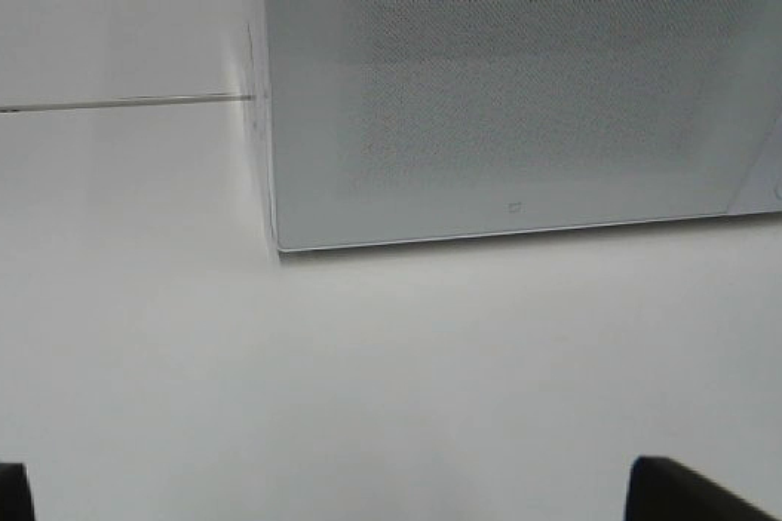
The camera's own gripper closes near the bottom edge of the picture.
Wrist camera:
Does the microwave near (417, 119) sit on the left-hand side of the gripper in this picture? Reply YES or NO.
NO.
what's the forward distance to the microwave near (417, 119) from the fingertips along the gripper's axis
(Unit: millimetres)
359
